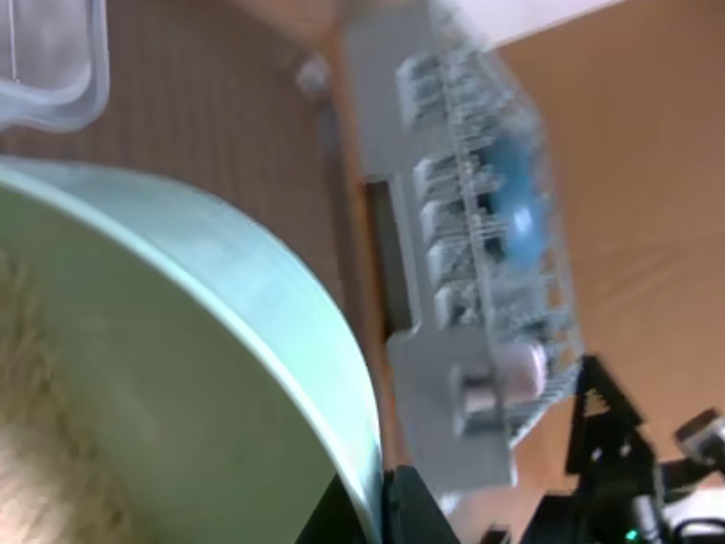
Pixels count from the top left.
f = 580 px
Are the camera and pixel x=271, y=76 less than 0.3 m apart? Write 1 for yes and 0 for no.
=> 0
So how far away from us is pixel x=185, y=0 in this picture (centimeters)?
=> Around 37.5 cm.
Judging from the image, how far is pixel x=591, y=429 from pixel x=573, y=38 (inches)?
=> Around 31.3 in.
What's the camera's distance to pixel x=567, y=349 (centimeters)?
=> Around 92.2 cm.
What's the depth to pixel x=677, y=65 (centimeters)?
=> Around 95.0 cm.
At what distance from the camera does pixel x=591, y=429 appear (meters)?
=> Around 0.451 m.
